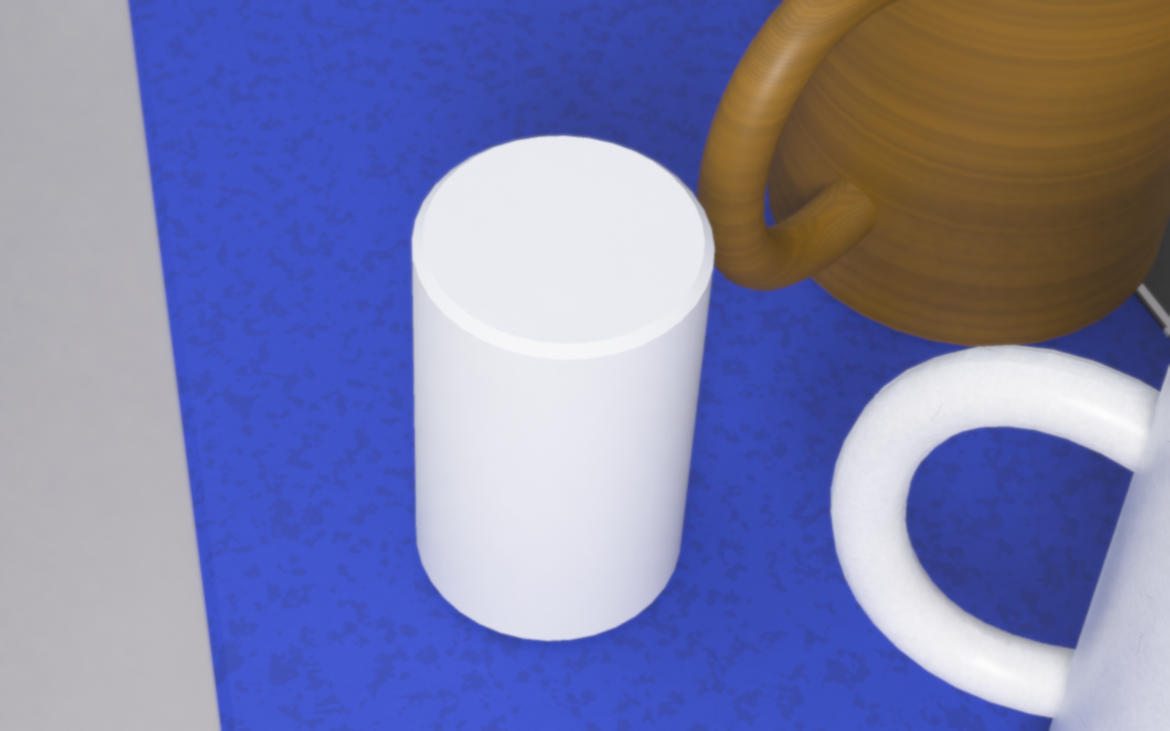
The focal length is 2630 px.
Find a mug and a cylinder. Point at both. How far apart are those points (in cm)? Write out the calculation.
Mug: pixel (948, 161), depth: about 40.2 cm
Cylinder: pixel (556, 382), depth: about 34.5 cm
Offset across the image: about 6.8 cm
Depth offset = 40.2 - 34.5 = 5.7 cm
Straight-line distance = sqrt(offset across the image^2 + depth offset^2) = sqrt(6.8^2 + 5.7^2) = 8.9 cm
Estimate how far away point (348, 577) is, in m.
0.399
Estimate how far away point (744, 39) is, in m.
0.478
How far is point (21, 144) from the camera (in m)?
1.356
